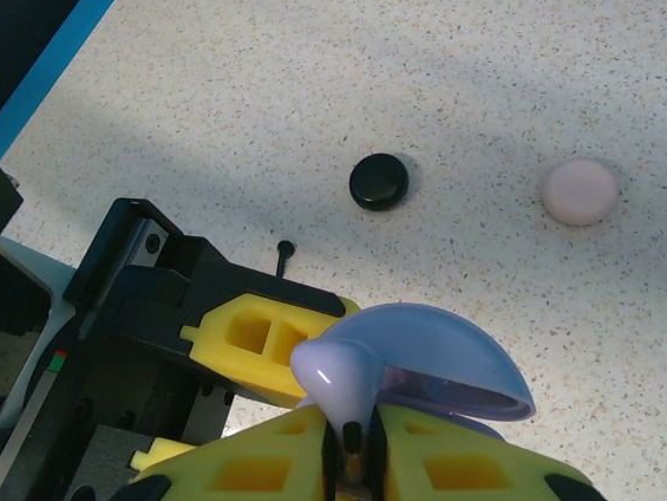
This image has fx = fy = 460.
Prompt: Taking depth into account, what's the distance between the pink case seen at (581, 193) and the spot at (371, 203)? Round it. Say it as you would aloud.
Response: fifteen centimetres

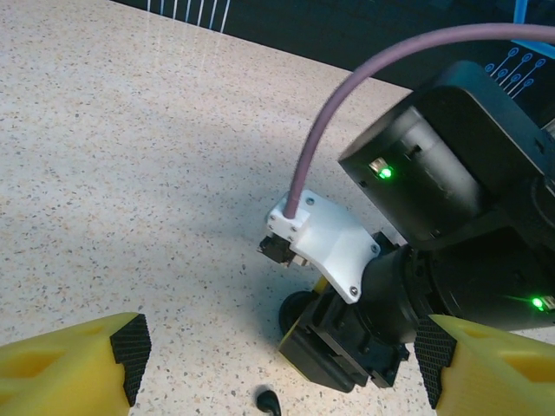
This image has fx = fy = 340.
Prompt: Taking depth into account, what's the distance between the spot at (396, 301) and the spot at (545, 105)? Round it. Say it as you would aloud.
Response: eighty-one centimetres

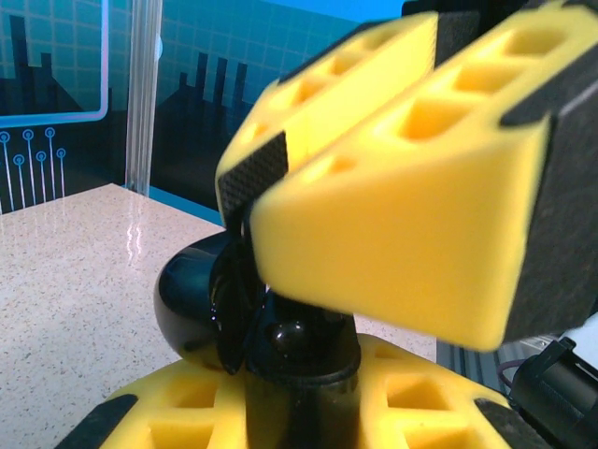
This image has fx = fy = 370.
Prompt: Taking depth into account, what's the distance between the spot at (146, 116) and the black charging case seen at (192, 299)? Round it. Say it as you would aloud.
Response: eighty centimetres

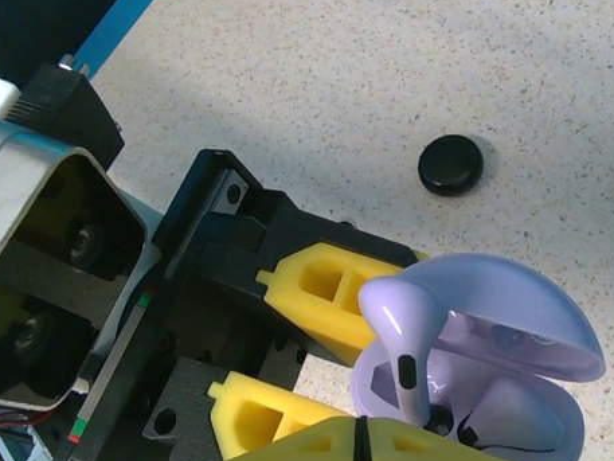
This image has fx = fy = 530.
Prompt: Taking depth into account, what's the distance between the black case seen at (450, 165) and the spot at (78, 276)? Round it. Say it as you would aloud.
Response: thirty-one centimetres

